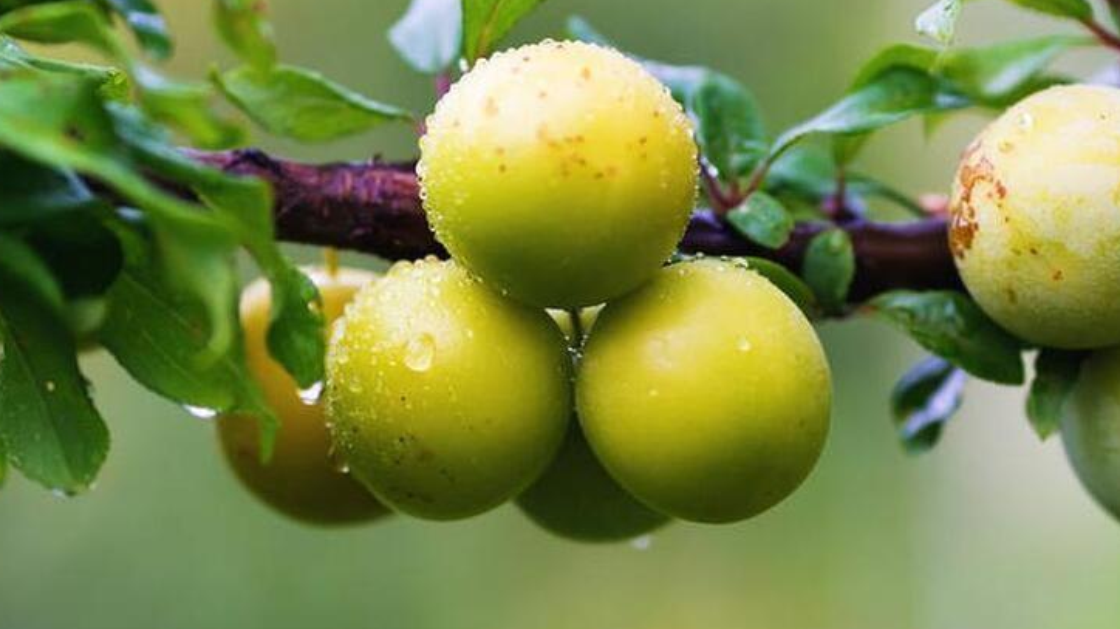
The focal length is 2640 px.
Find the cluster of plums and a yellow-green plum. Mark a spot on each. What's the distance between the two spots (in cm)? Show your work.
Cluster of plums: at (549, 331), depth: about 32.1 cm
Yellow-green plum: at (559, 172), depth: about 29.8 cm
Offset in the image plane: about 1.9 cm
Depth offset = 32.1 - 29.8 = 2.3 cm
Straight-line distance = sqrt(offset in the image plane^2 + depth offset^2) = sqrt(1.9^2 + 2.3^2) = 3.0 cm
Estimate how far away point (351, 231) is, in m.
0.332
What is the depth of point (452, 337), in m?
0.311
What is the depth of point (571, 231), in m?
0.299
